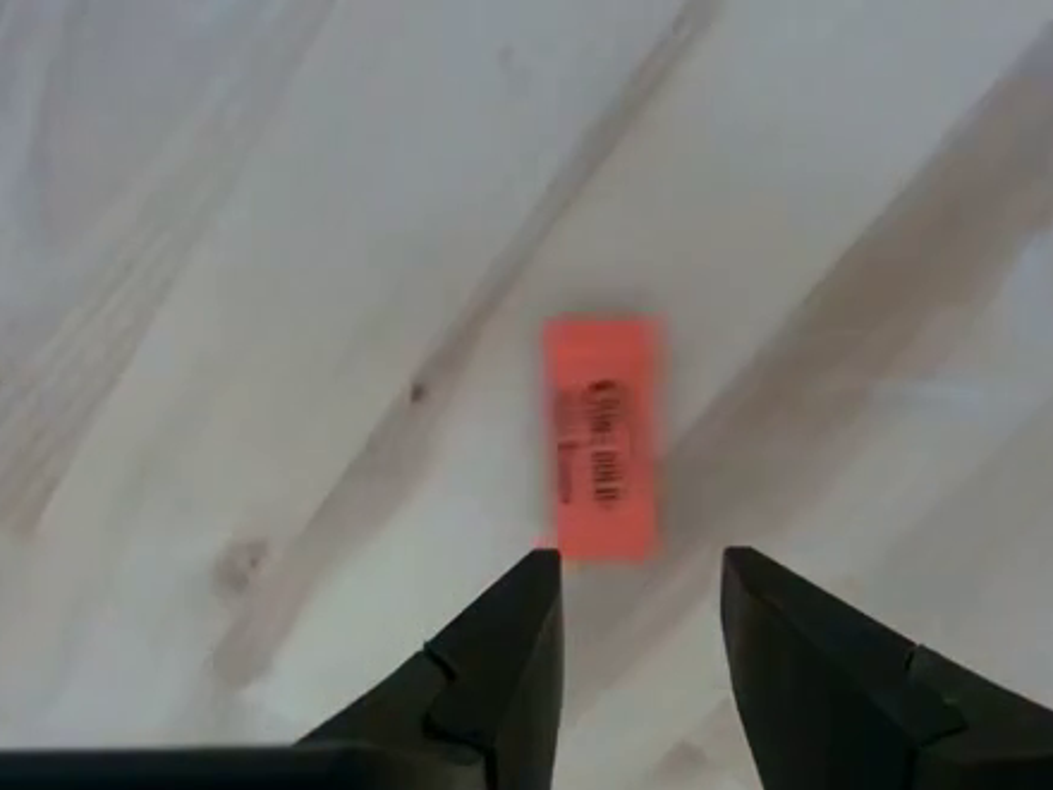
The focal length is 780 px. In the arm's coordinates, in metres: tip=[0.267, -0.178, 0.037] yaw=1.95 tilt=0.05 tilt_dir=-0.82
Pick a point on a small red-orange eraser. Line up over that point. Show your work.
Small red-orange eraser: pixel (601, 472)
Where the gripper would land: (627, 468)
Gap right in the image ≈ -0.005 m
Gap up in the image ≈ -0.001 m
Image right, in the arm's axes = (cos(yaw), sin(yaw)) = (cos(1.95), sin(1.95)) = (-0.370, 0.929)
Image up, in the arm's axes = (-sin(yaw), cos(yaw)) = (-0.929, -0.370)
Move = gap right × image right + gap up × image up = -0.005 × (-0.370, 0.929) + (-0.001) × (-0.929, -0.370) = (0.003, -0.004) m
Target = tip + move = (0.267, -0.178) + (0.003, -0.004) = (0.270, -0.182) m
Length of the move = √(0.003² + (-0.004)²) = 0.005 m
Lined up to begin with (within 0.02 m)? 0.005 < 0.02, so yes
